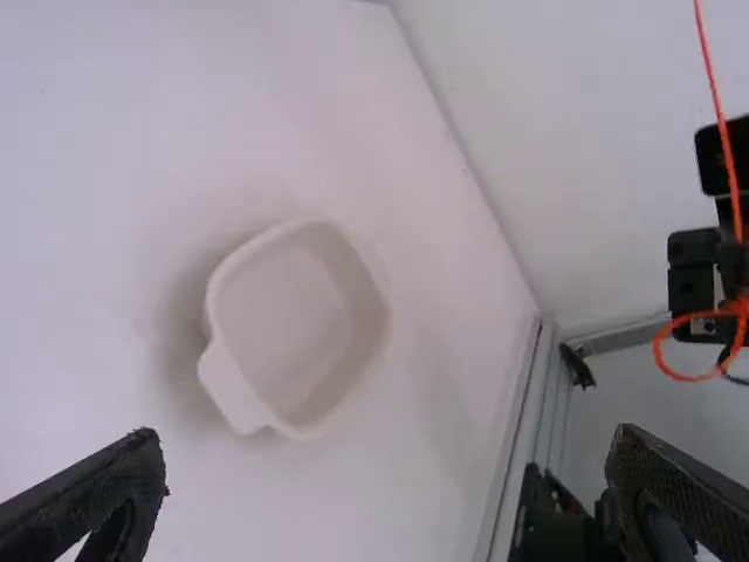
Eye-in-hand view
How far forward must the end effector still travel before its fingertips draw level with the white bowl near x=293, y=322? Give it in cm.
26.5
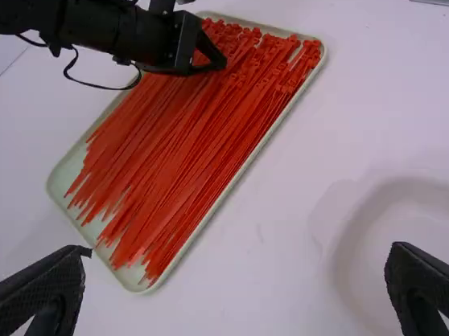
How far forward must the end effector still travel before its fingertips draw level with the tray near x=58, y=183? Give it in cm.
31.6
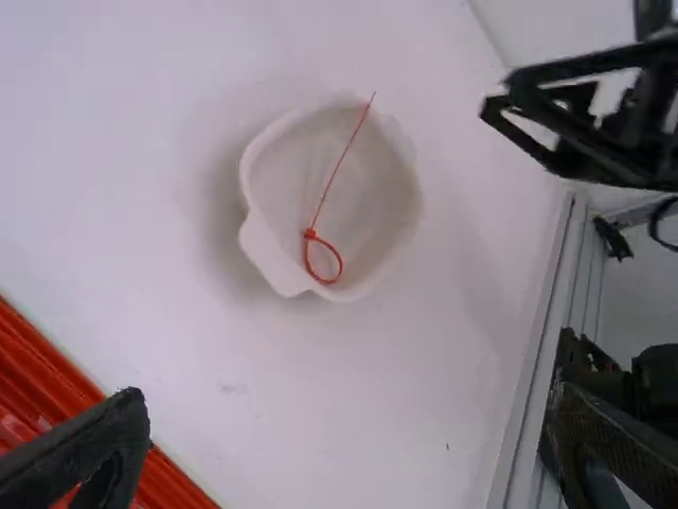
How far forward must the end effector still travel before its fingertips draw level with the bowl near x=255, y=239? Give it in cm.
17.3
